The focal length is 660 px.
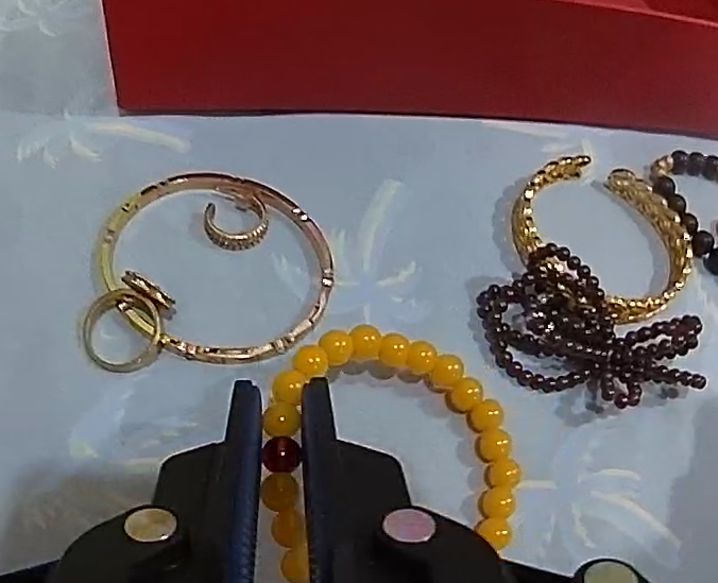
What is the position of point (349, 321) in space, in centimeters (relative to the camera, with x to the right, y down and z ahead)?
(-0.2, 0.7, 16.2)

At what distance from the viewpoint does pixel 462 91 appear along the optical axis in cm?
19.6

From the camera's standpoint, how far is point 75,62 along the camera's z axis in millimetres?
201

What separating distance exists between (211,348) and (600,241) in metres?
0.119

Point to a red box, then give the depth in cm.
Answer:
[440, 70], 18.7 cm

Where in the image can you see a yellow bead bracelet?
(448,389)

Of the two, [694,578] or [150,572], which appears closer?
[150,572]

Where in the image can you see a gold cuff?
[605, 227]

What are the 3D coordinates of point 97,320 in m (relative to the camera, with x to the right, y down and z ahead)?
(-0.064, 0.008, 0.151)

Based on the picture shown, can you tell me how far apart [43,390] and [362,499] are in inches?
3.55

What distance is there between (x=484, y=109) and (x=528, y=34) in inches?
1.26

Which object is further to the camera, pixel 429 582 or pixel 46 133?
pixel 46 133

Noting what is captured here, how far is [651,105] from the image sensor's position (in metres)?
0.211

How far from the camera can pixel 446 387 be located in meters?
0.153

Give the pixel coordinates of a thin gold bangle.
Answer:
[217, 267]

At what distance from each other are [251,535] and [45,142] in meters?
0.148

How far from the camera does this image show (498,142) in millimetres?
205

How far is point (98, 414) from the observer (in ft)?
0.454

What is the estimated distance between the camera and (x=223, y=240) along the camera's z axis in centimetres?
16.7

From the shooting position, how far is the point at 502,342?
16.3 cm

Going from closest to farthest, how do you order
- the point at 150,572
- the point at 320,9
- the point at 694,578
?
the point at 150,572, the point at 694,578, the point at 320,9
